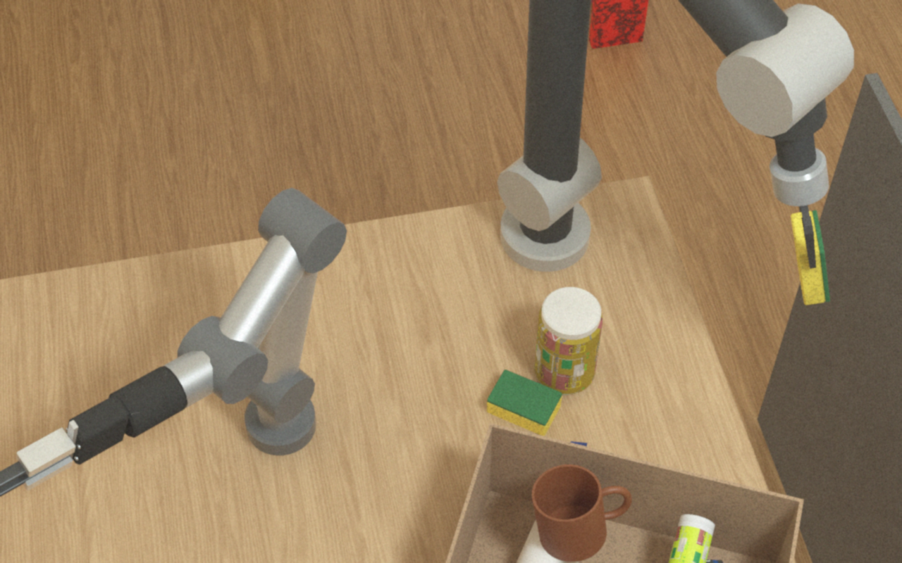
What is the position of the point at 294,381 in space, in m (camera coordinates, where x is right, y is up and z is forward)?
(-0.205, -0.131, 1.989)

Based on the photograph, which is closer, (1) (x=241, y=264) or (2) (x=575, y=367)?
(2) (x=575, y=367)

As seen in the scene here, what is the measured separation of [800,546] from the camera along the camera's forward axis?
2.966 metres

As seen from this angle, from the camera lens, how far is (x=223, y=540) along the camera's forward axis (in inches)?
79.27

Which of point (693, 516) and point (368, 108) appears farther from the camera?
point (368, 108)

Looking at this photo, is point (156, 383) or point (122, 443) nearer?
point (156, 383)

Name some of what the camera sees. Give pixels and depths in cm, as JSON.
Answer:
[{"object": "sponge", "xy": [809, 276], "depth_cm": 185.6}, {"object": "mug", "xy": [570, 502], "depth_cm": 194.6}]

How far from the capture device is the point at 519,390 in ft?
6.943

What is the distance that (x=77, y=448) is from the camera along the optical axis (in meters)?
1.705

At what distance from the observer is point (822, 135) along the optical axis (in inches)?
142.41

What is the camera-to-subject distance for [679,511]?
1.958 metres

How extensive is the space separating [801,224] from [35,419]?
1.083 meters

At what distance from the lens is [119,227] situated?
344.3cm

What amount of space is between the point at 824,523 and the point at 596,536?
110.2 centimetres

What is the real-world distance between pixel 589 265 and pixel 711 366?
0.810 feet

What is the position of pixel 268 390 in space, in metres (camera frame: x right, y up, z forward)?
(-0.241, -0.143, 1.990)

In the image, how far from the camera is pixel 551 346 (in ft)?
6.771

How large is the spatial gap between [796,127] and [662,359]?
0.580 metres
